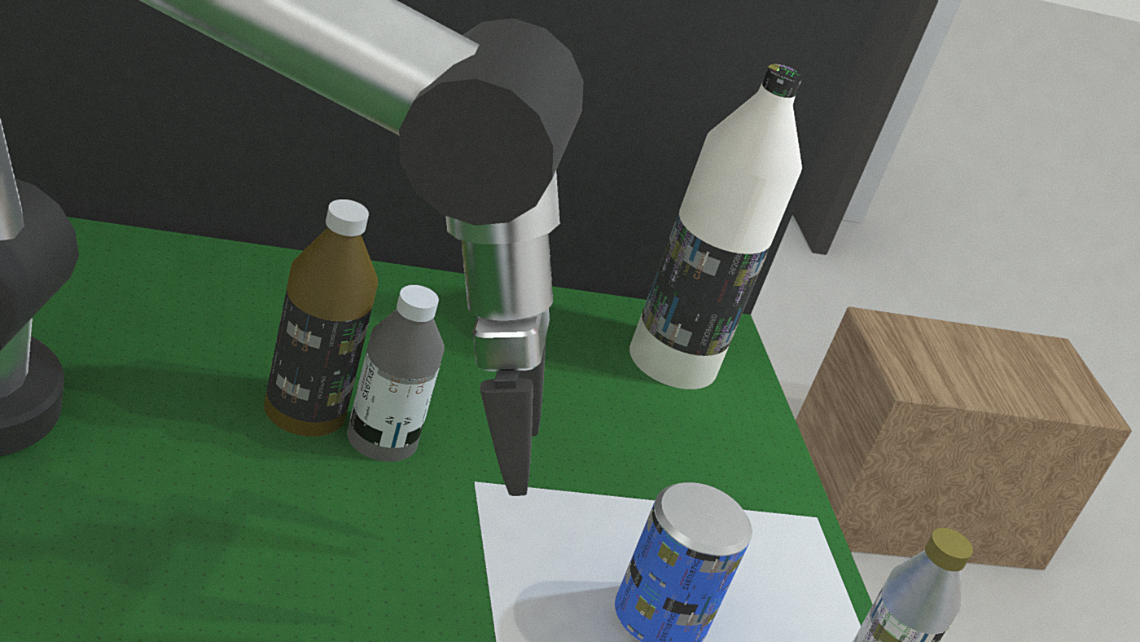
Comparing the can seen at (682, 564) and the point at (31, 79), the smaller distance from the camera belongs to the can seen at (682, 564).
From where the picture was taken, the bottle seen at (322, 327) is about 111 centimetres away.
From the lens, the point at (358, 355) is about 115 centimetres away.
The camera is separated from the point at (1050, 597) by 275 centimetres.
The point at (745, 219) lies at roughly 126 centimetres from the camera.
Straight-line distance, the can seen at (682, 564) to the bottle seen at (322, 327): 33 centimetres.
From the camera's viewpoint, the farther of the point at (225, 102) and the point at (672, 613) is the point at (225, 102).
